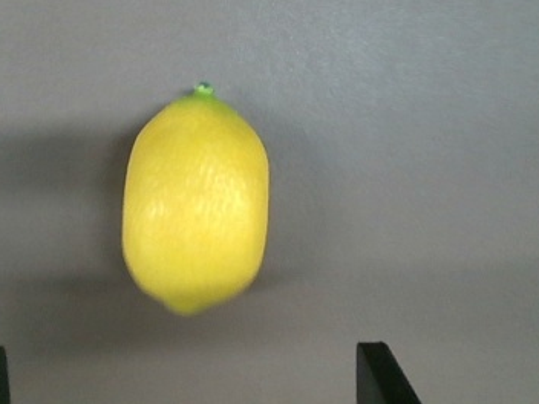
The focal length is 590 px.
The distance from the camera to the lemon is 214 millimeters.
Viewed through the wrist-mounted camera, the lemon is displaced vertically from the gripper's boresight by 35 millimeters up.
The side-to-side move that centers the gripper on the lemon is 2 millimeters right.
